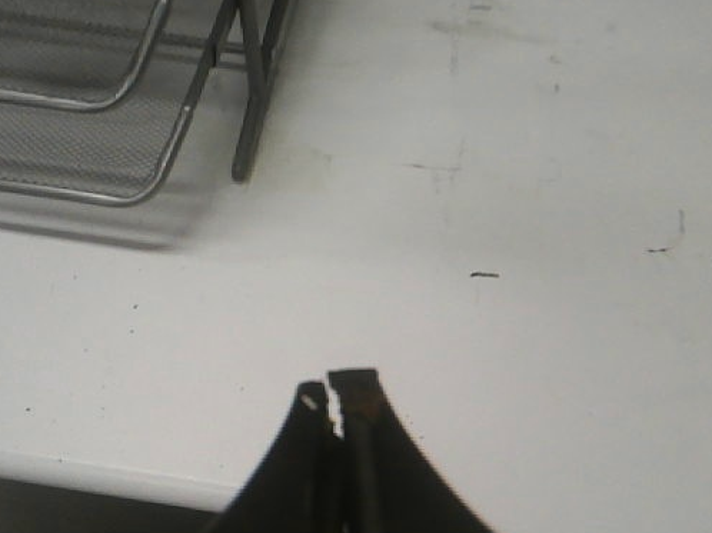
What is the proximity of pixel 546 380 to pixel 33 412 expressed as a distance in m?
0.255

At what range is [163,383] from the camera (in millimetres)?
357

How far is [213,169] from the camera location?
1.395 feet

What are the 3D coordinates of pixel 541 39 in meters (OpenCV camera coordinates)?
(0.125, -0.154, 0.478)

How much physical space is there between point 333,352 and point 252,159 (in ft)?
0.450

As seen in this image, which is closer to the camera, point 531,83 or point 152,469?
point 152,469

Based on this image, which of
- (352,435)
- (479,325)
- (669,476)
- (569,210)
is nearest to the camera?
(352,435)

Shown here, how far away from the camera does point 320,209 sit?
0.411 m

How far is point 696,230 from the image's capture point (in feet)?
1.317

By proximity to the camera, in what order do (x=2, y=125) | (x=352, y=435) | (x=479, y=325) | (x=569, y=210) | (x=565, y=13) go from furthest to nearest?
(x=565, y=13)
(x=2, y=125)
(x=569, y=210)
(x=479, y=325)
(x=352, y=435)

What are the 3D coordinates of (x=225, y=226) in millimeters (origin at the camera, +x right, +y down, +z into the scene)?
(-76, -23, 404)

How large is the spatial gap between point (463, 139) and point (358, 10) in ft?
0.442

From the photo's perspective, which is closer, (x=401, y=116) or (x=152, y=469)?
(x=152, y=469)

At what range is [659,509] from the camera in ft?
1.073

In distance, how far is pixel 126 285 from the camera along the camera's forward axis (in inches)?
15.15

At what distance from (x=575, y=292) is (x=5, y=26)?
1.376 feet

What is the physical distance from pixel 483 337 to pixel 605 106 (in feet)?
0.598

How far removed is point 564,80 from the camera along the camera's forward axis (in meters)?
0.459

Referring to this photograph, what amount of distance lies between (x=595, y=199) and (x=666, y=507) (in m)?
0.170

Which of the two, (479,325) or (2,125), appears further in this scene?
(2,125)

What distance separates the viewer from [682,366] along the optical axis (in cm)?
36.1

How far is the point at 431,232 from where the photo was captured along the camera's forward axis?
40.2 cm

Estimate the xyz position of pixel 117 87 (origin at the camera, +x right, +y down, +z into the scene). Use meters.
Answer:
(-0.108, -0.081, 0.315)
